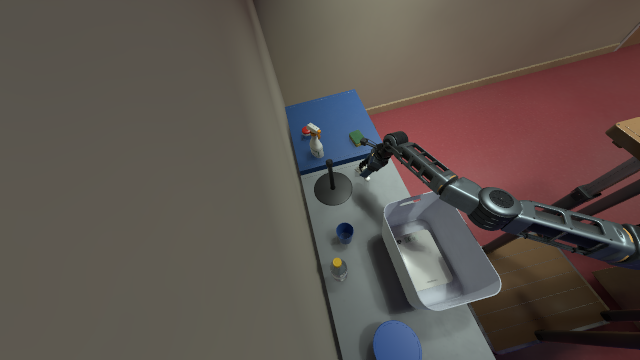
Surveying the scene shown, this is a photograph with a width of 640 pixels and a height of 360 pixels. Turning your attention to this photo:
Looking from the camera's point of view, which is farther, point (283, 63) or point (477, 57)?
point (477, 57)

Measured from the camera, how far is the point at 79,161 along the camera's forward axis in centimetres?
9.1

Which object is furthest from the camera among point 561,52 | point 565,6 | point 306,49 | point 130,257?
point 561,52

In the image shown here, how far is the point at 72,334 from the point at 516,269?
2.081 m

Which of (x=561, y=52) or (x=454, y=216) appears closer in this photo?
(x=454, y=216)

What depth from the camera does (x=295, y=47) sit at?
185.6 centimetres

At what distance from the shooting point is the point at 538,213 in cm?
61.5

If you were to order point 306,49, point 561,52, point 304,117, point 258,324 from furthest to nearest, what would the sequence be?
point 561,52
point 306,49
point 304,117
point 258,324

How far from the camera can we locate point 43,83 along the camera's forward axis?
8.5cm

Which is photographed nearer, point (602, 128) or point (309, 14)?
point (309, 14)

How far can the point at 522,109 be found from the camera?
2419 millimetres

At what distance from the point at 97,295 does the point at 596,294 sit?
230.6 centimetres

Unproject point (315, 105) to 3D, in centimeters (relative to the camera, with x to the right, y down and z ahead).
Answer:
(-3.0, -50.0, 155.5)

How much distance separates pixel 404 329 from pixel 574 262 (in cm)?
174.7

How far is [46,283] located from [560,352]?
7.434 feet

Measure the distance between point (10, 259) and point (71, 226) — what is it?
0.019 metres

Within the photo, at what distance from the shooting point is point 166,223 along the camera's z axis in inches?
5.17

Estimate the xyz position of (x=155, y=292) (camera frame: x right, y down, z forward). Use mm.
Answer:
(-79, 54, 111)

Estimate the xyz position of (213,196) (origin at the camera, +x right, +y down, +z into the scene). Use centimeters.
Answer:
(-9.2, 1.4, 19.9)

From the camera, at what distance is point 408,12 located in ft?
6.029

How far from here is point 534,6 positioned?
80.38 inches

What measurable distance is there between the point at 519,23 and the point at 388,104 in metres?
1.318

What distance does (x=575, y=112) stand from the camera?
91.25 inches
